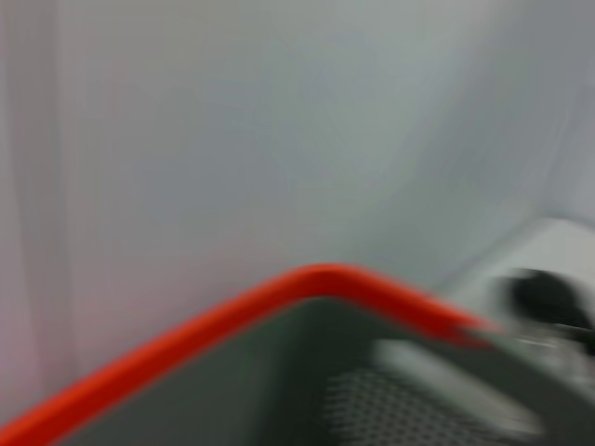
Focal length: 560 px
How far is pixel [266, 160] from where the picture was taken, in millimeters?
roughly 406 mm
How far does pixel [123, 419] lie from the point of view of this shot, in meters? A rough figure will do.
roughly 0.35 m
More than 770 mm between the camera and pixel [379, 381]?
no
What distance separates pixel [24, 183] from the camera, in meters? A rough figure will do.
roughly 0.29 m
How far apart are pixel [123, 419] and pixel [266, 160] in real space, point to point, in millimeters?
roughly 195 mm
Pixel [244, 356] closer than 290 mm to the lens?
no
